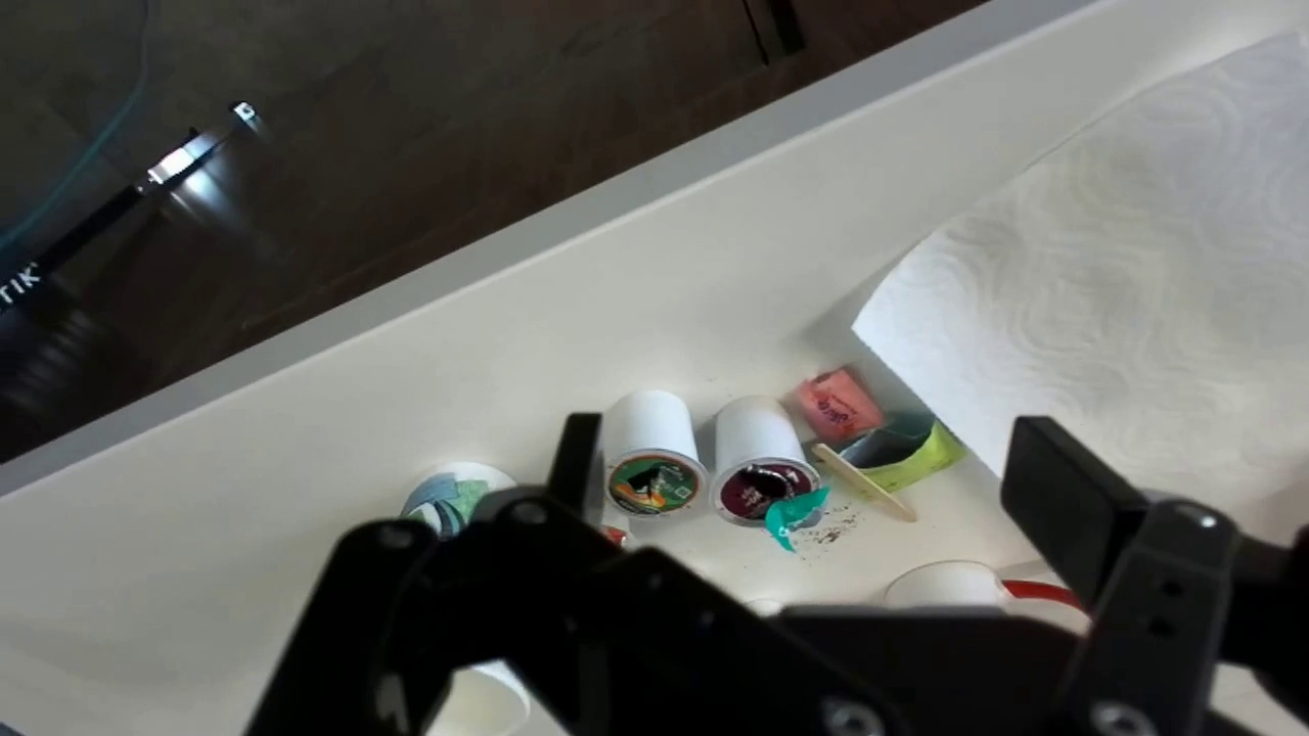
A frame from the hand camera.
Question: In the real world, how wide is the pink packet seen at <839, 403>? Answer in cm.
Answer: 3.3cm.

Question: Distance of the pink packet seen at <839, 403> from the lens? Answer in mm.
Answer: 352mm.

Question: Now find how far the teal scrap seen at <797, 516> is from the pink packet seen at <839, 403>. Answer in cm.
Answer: 5.7cm.

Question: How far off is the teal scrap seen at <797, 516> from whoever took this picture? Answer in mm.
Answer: 341mm.

